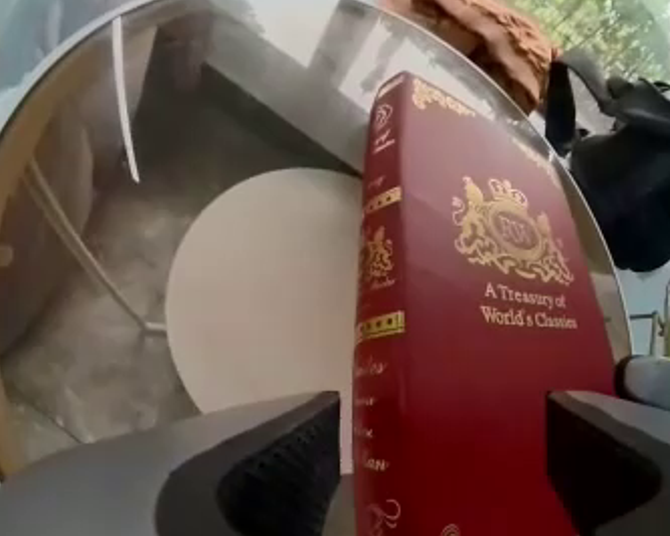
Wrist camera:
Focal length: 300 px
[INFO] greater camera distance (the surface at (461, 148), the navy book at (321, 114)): not in frame
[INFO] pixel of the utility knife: no utility knife visible
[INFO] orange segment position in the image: not found
